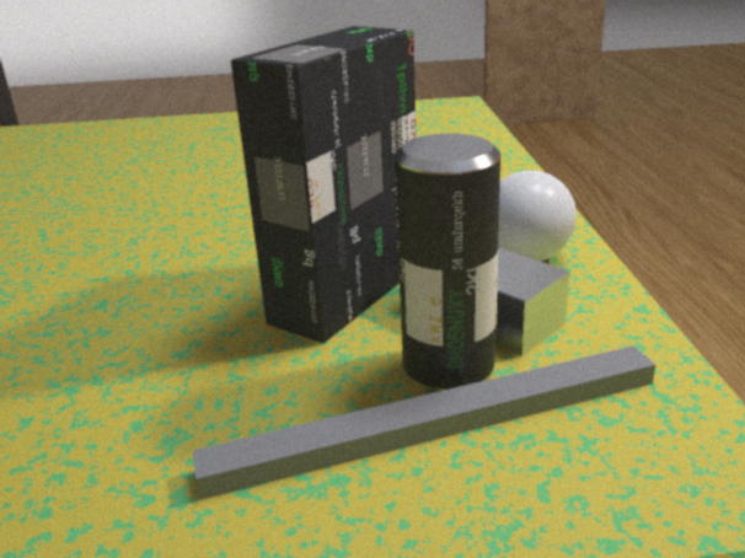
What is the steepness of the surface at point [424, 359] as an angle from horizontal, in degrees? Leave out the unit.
90

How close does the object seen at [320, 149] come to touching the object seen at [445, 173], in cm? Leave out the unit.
5

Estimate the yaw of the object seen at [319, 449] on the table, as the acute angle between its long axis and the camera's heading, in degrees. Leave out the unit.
75

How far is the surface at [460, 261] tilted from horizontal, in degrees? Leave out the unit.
90

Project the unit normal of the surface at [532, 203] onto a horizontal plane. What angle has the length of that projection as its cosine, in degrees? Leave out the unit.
39

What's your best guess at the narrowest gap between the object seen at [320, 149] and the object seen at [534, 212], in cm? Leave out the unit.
5

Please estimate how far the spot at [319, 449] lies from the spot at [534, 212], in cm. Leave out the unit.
24

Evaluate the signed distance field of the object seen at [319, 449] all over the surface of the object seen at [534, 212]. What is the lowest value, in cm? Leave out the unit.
11

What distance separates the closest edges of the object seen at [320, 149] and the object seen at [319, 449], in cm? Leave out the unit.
9

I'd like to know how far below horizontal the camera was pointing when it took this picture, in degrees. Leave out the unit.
28

